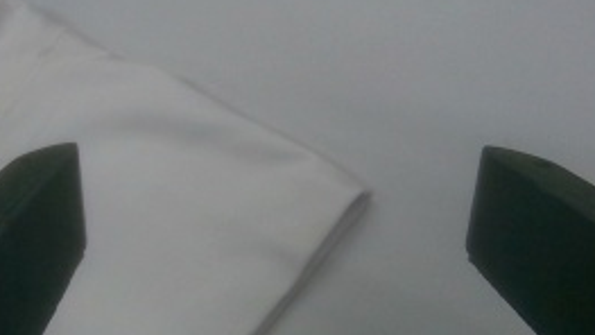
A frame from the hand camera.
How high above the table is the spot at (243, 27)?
around 0.0 cm
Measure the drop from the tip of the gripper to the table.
around 6.3 cm
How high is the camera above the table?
around 15.5 cm
